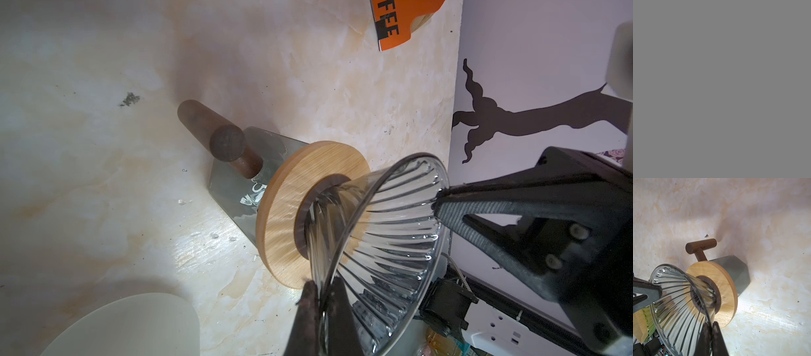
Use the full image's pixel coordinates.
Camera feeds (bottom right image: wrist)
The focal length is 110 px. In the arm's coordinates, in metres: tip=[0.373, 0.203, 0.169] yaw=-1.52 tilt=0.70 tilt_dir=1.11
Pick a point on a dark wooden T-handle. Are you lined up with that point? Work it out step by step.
Dark wooden T-handle: pixel (701, 246)
Where the gripper would land if lowered straight down: (733, 303)
Offset right in the image ≈ -0.082 m
Offset up in the image ≈ 0.071 m
Image right, in the arm's axes = (cos(yaw), sin(yaw)) = (cos(-1.52), sin(-1.52)) = (0.051, -0.999)
Image up, in the arm's axes = (-sin(yaw), cos(yaw)) = (0.999, 0.051)
Move = offset right × image right + offset up × image up = -0.082 × (0.051, -0.999) + 0.071 × (0.999, 0.051) = (0.067, 0.086) m
Goal = tip + move = (0.373, 0.203) + (0.067, 0.086) = (0.440, 0.289) m
Length of the move = √(0.067² + 0.086²) = 0.109 m
Lined up (within 0.02 m)? 0.109 ≥ 0.02, so no
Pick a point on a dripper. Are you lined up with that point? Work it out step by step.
Dripper: pixel (678, 305)
Where the gripper would land if lowered straight down: (733, 303)
Offset right in the image ≈ -0.083 m
Offset up in the image ≈ -0.017 m
Image right, in the arm's axes = (cos(yaw), sin(yaw)) = (cos(-1.52), sin(-1.52)) = (0.051, -0.999)
Image up, in the arm's axes = (-sin(yaw), cos(yaw)) = (0.999, 0.051)
Move = offset right × image right + offset up × image up = -0.083 × (0.051, -0.999) + (-0.017) × (0.999, 0.051) = (-0.021, 0.082) m
Goal = tip + move = (0.373, 0.203) + (-0.021, 0.082) = (0.352, 0.285) m
Length of the move = √((-0.021)² + 0.082²) = 0.085 m
Lined up (within 0.02 m)? 0.085 ≥ 0.02, so no
